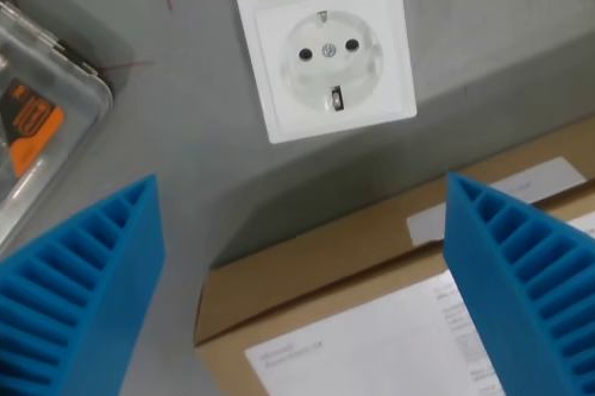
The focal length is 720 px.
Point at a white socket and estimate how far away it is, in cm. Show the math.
Position in the image: (321, 17)
Opposite edges: (252, 58), (405, 28)
Size in the image = sqrt((405 - 252)^2 + (58 - 28)^2) = 156 px
Actual size: about 5.9 cm
Depth = focal length * actual size / size in the image = 720 * 5.9 / 156 = 27.2 cm
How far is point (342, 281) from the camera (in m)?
0.312
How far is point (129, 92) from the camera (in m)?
0.332
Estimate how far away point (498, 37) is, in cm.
32.3
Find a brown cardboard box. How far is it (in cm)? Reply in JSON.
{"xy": [358, 258], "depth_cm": 31.5}
